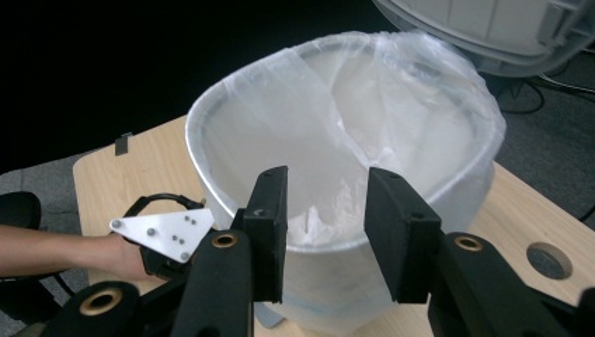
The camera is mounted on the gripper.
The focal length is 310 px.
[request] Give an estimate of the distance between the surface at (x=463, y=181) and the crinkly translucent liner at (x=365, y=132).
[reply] 16.1 centimetres.
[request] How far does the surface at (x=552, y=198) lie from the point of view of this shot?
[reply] 122.5 centimetres.
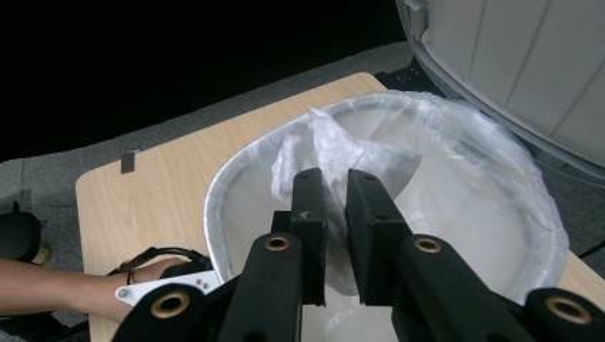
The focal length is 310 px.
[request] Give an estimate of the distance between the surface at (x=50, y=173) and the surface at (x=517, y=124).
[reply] 173.7 centimetres.
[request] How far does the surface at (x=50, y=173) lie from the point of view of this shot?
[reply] 138.5 centimetres.
